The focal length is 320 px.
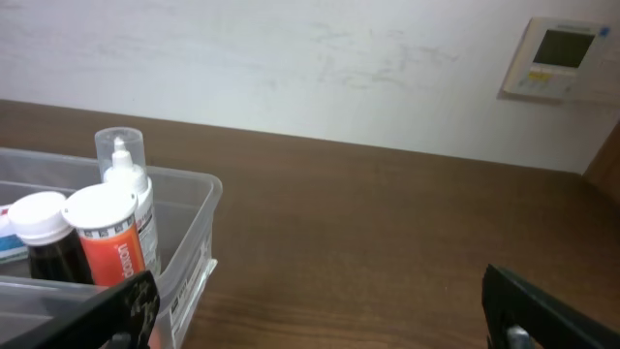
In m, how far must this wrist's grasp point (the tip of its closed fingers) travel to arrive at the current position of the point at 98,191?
0.140

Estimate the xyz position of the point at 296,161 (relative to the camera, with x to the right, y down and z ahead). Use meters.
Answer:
(-0.017, -0.020, 0.535)

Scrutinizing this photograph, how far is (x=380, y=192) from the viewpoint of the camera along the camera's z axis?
18.96 inches

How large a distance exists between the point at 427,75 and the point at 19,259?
60.2cm

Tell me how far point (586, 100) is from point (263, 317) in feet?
2.163

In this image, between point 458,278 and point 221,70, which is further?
point 221,70

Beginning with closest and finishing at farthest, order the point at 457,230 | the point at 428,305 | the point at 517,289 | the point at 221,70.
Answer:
the point at 517,289 < the point at 428,305 < the point at 457,230 < the point at 221,70

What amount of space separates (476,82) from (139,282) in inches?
24.17

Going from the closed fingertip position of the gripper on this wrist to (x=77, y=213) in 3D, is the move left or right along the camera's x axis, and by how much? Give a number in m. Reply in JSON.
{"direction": "left", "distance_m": 0.115}

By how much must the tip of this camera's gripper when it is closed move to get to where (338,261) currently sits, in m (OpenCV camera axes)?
(0.035, 0.061, 0.249)

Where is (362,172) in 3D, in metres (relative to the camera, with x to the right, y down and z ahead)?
(0.094, -0.002, 0.532)

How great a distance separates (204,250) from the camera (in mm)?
261

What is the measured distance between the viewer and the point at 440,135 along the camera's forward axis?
1.994 ft

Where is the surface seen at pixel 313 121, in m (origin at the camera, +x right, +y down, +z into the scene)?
(0.012, -0.100, 0.608)

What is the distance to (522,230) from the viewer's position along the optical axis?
440 mm

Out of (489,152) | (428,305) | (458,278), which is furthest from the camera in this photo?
(489,152)

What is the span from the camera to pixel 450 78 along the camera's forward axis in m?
0.553

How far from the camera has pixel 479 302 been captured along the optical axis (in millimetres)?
88

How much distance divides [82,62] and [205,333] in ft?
1.830

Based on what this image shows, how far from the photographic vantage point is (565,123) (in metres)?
0.583

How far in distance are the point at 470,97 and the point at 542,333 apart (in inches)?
23.09

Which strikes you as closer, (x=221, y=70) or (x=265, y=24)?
(x=265, y=24)

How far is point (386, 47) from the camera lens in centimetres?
53.6

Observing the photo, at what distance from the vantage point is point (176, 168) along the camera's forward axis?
0.469m

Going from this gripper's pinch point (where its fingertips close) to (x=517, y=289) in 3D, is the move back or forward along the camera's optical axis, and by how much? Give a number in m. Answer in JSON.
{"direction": "back", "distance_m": 0.022}

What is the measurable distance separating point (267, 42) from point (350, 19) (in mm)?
144

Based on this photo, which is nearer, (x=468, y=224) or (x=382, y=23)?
(x=468, y=224)
